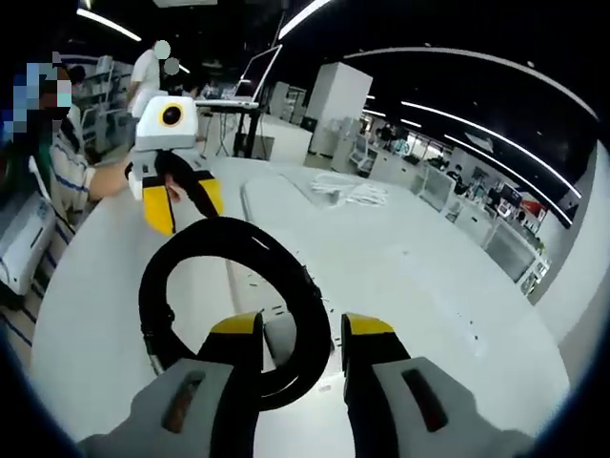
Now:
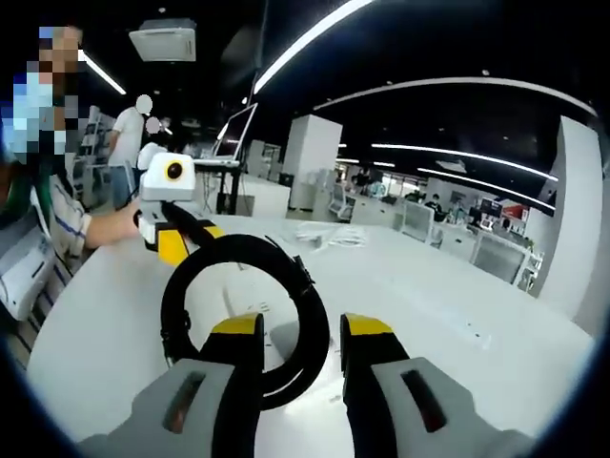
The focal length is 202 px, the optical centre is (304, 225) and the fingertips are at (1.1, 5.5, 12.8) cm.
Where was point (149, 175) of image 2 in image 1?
[142, 122]
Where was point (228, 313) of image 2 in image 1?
[230, 288]
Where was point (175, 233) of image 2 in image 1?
[162, 191]
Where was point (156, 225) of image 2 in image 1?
[144, 181]
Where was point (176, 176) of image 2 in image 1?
[174, 121]
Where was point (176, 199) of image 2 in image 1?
[175, 147]
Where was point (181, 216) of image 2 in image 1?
[177, 166]
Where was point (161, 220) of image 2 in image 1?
[151, 174]
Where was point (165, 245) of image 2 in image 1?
[149, 207]
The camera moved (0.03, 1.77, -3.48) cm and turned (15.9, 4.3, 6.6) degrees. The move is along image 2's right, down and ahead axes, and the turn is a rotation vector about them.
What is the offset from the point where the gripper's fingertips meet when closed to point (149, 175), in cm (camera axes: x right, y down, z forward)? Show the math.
In image 1: (142, 122)
Lens distortion: too large to triangulate
Estimated depth: about 19.7 cm
Right of the camera: about -19.9 cm
Down from the camera: about -6.5 cm
From the fingertips = (right, down, depth) - fingertips = (-19.9, -6.5, 19.7) - (1.1, 5.5, 12.8) = (-21.0, -12.0, 6.9) cm
Between the fingers? no
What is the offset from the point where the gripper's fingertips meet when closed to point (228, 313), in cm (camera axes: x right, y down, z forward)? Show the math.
In image 1: (230, 288)
Lens distortion: too large to triangulate
Estimated depth: about 22.1 cm
Right of the camera: about -9.4 cm
Down from the camera: about 10.9 cm
From the fingertips = (right, down, depth) - fingertips = (-9.4, 10.9, 22.1) - (1.1, 5.5, 12.8) = (-10.5, 5.4, 9.3) cm
Between the fingers? no
